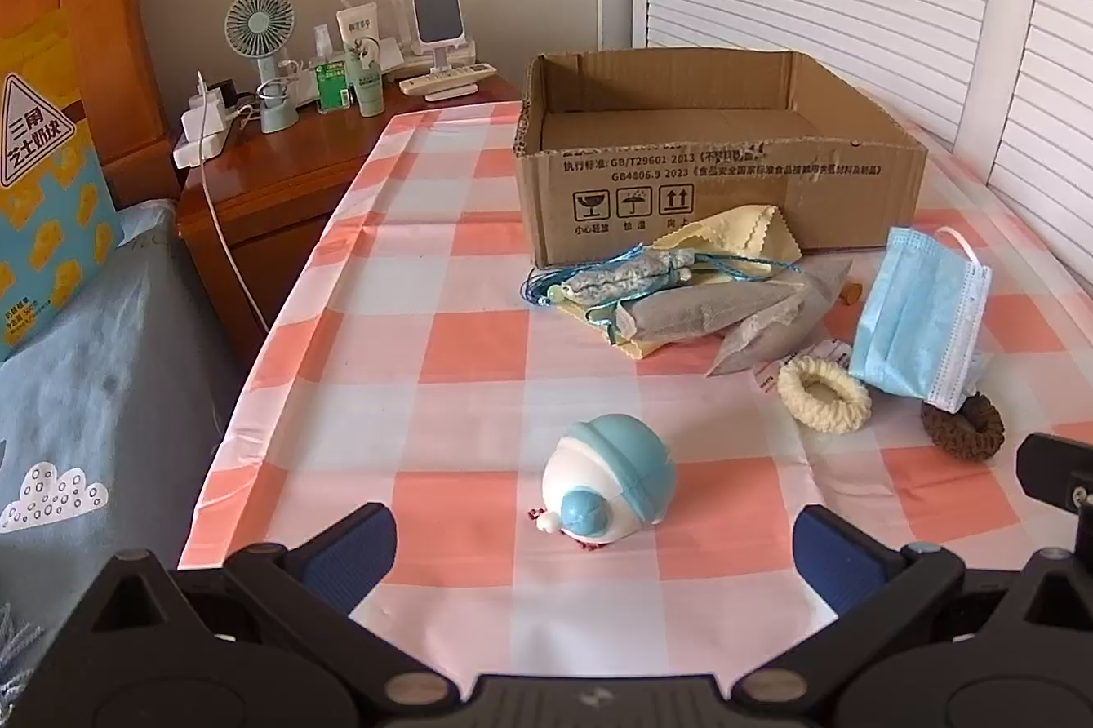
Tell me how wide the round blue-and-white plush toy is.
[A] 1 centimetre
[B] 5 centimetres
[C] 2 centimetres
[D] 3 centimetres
B
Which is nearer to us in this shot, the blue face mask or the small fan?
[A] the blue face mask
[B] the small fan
A
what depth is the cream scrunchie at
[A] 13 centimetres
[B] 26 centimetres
B
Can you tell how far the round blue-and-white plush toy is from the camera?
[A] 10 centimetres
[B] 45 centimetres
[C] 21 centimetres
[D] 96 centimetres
C
